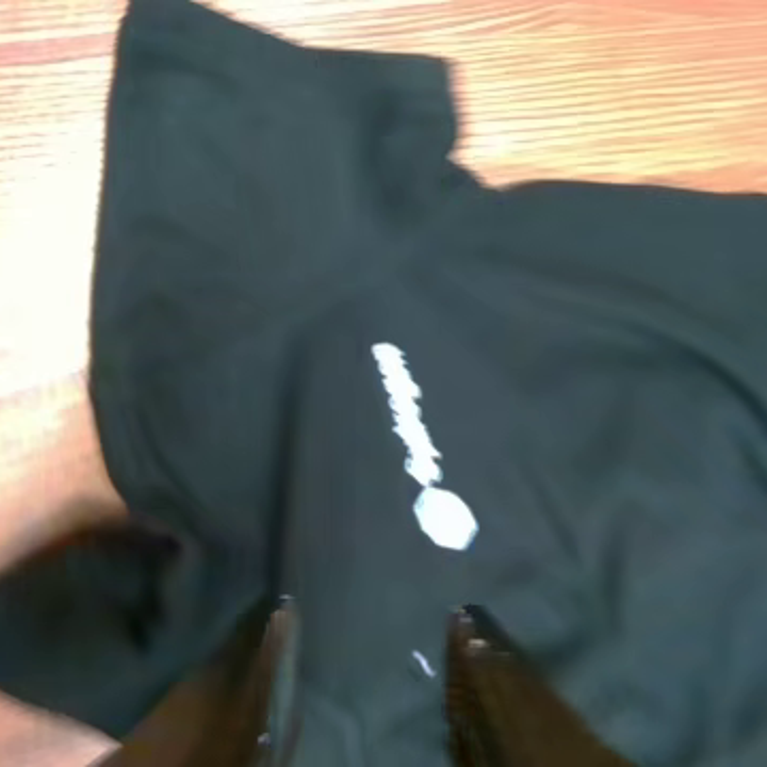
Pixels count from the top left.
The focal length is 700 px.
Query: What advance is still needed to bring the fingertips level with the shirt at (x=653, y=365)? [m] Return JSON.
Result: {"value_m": 0.257}
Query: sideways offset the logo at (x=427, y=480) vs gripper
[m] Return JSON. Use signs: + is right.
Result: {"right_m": 0.025}
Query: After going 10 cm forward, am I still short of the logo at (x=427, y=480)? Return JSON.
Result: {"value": true}
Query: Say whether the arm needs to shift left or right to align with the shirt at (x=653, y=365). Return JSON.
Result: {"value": "right"}
